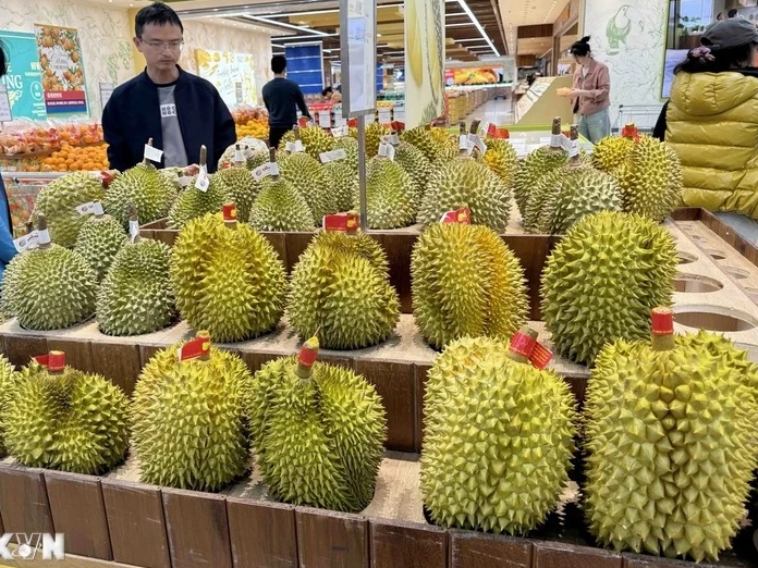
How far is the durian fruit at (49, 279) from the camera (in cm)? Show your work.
Edge pixels: (40, 213), (40, 331)
Actual size: about 35.8 cm
Apparent size = 331 - 213 = 118 px
Focal length: about 620 px
Depth = focal length * actual size / apparent size = 620 * 35.8 / 118 = 188.1 cm
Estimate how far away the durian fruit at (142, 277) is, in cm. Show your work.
Edge pixels: (138, 230), (138, 335)
Actual size: about 31.0 cm
Apparent size = 335 - 230 = 105 px
Depth = focal length * actual size / apparent size = 620 * 31.0 / 105 = 183.0 cm
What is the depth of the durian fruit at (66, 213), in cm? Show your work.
Edge pixels: (97, 172), (53, 242)
Actual size: about 33.2 cm
Apparent size = sqrt((97 - 53)^2 + (242 - 172)^2) = 83 px
Depth = focal length * actual size / apparent size = 620 * 33.2 / 83 = 248.0 cm
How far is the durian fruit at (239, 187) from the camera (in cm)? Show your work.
Edge pixels: (237, 143), (243, 221)
Actual size: about 30.2 cm
Apparent size = sqrt((243 - 237)^2 + (221 - 143)^2) = 78 px
Depth = focal length * actual size / apparent size = 620 * 30.2 / 78 = 240.1 cm
